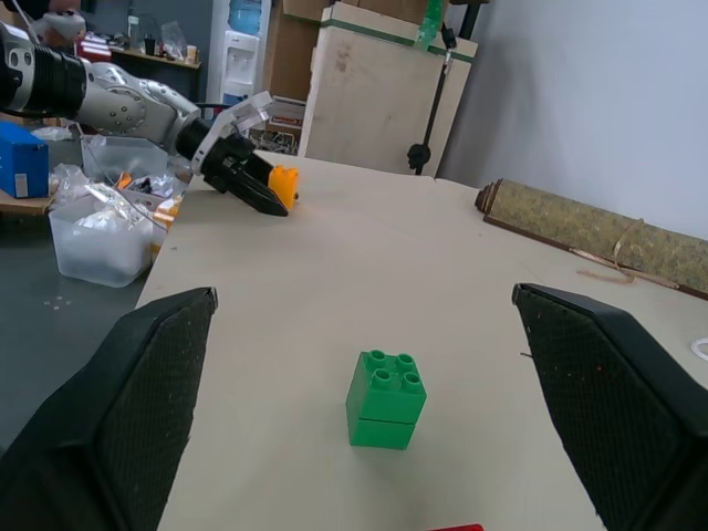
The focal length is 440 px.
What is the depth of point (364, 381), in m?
0.220
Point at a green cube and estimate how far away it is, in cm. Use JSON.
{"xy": [387, 392], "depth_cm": 21.4}
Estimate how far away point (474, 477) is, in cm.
22.3
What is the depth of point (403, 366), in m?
0.232
